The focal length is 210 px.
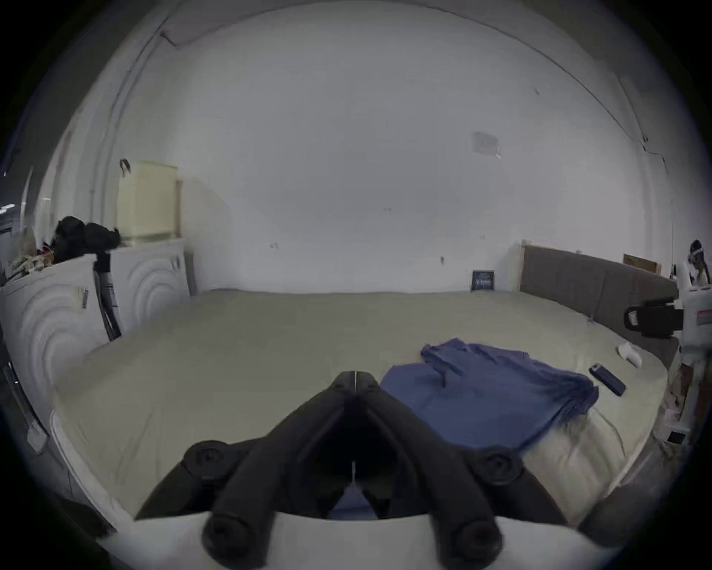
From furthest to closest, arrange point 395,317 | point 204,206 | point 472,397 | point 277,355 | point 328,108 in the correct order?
point 204,206
point 328,108
point 395,317
point 277,355
point 472,397

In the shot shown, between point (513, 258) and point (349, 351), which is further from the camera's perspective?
point (513, 258)

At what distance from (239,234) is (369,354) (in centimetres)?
107.0

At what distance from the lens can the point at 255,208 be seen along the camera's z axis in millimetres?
1093

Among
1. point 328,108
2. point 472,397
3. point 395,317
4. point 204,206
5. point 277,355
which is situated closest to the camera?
point 472,397

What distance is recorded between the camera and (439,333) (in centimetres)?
64.2

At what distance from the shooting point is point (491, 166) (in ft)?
3.394

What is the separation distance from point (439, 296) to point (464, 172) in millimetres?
773

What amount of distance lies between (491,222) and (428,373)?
1153 millimetres

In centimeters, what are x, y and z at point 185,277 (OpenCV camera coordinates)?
(-106.8, -5.6, 103.1)

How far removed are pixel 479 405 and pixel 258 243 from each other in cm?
125.4

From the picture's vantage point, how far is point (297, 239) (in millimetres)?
1142

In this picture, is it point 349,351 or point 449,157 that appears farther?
point 449,157

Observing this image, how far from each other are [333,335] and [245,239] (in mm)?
888

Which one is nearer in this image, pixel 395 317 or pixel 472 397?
pixel 472 397

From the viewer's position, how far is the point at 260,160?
102.2cm

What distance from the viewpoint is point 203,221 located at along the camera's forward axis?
43.25 inches

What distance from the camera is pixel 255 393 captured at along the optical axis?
1.204 feet

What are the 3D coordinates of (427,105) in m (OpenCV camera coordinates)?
(0.440, -1.126, 0.946)

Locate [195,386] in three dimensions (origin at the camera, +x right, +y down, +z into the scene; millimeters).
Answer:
(-362, 226, 347)

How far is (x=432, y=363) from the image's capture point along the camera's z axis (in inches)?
18.31

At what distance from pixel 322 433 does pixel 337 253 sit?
1.127m

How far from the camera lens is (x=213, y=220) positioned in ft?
3.606
